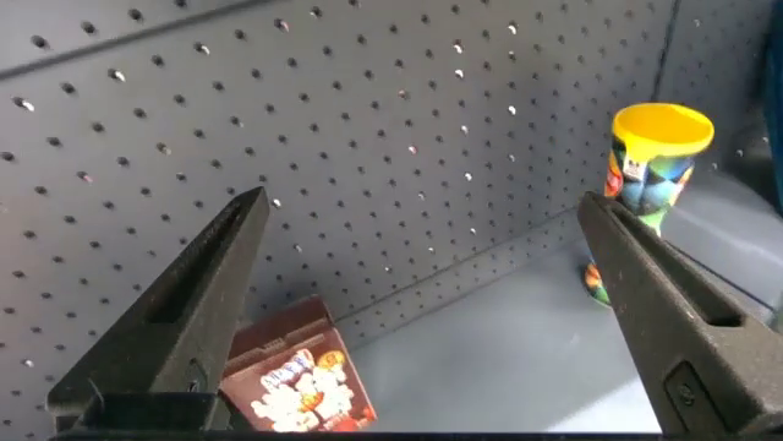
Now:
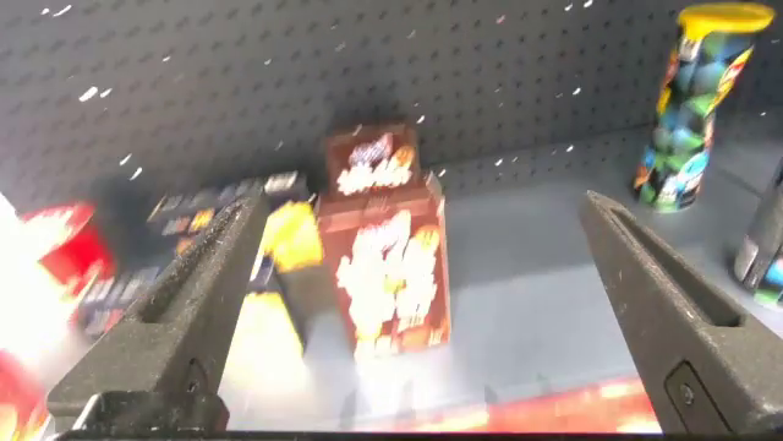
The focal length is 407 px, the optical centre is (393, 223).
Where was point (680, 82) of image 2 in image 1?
[629, 200]
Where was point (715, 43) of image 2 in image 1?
[659, 166]
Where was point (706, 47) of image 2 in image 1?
[651, 169]
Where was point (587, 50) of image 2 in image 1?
[516, 155]
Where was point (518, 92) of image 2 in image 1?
[447, 212]
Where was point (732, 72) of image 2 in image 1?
[679, 186]
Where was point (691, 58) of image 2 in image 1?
[638, 178]
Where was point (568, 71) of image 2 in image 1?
[498, 179]
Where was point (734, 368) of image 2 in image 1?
on the gripper
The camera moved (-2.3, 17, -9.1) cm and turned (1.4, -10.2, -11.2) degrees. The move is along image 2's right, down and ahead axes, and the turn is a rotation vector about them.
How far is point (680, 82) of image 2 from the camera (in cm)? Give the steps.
Match in image 1: (629, 200)
Lens distortion: small
Without the rotation = (629, 200) rotated by (-1.4, 10.2, 11.2) degrees = (737, 268)
Parallax in y = 268 - 82 = 186 px
Pixels from centre = 268 - 223 = 45 px
Depth = (focal length · move down - pixels from centre · move ahead) / parallax = (407 · 17 - 45 · (-9.1)) / 186 = (6919 - (-409.5)) / 186 = 7328.5 / 186 = 39.4 cm
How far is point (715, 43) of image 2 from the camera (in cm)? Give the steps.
Match in image 1: (659, 166)
Lens distortion: small
Without the rotation = (659, 166) rotated by (-1.4, 10.2, 11.2) degrees = (783, 237)
Parallax in y = 237 - 43 = 194 px
Pixels from centre = 237 - 223 = 14 px
Depth = (focal length · move down - pixels from centre · move ahead) / parallax = (407 · 17 - 14 · (-9.1)) / 194 = (6919 - (-127.4)) / 194 = 7046.4 / 194 = 36.3 cm
